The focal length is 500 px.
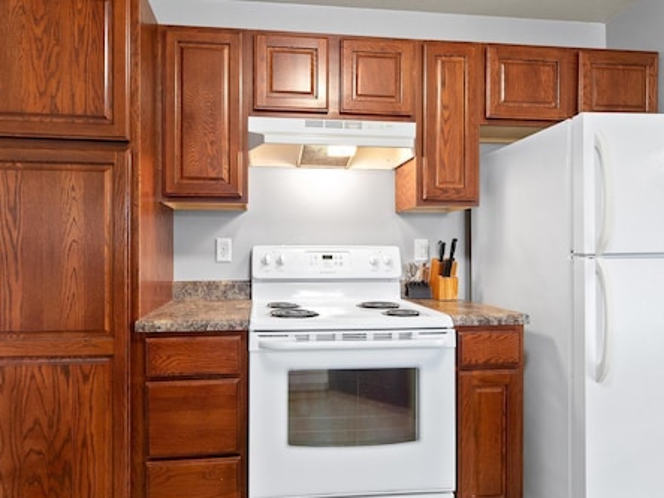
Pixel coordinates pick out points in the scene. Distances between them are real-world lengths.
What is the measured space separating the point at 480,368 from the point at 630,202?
2.73 ft

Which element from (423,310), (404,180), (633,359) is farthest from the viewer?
(404,180)

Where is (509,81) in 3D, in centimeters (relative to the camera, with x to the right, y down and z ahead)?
(86, -81, 246)

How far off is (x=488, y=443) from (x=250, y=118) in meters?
1.66

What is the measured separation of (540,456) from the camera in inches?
82.0

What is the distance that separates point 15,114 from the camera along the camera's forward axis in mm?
1810

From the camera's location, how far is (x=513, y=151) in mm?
2319

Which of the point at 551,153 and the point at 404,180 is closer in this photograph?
the point at 551,153

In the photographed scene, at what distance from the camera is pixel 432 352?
194cm

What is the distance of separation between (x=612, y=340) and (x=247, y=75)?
1843mm

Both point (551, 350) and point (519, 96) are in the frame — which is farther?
point (519, 96)

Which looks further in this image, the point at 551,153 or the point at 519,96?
the point at 519,96

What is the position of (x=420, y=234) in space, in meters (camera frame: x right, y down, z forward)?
(0.49, -0.08, 2.77)

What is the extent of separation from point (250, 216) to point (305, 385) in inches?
42.3

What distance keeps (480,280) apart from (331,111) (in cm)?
117

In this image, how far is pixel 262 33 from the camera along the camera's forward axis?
7.53 ft

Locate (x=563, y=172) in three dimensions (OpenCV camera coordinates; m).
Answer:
(0.89, -0.29, 1.93)

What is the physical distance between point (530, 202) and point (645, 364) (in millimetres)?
764

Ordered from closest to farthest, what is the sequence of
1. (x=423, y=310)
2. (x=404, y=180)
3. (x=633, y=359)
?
(x=633, y=359) → (x=423, y=310) → (x=404, y=180)

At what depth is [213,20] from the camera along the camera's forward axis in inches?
103

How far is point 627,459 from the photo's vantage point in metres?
1.82

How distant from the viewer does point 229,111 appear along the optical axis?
2.25 m

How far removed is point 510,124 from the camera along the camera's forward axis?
251 cm
